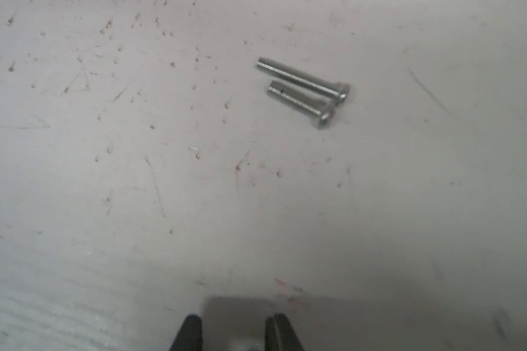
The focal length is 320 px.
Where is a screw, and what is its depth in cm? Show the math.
Position in the image: (332, 90)
Opposite edges: (257, 67), (347, 95)
Span in pixels = √((347 - 257)² + (95 - 67)²) = 94 px
True span ≈ 3.2 cm
Distance = focal length × true span / span in pixels = 320 × 3.2 / 94 = 10.9 cm
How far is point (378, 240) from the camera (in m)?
0.10
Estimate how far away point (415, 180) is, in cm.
10.6
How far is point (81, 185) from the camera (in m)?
0.11
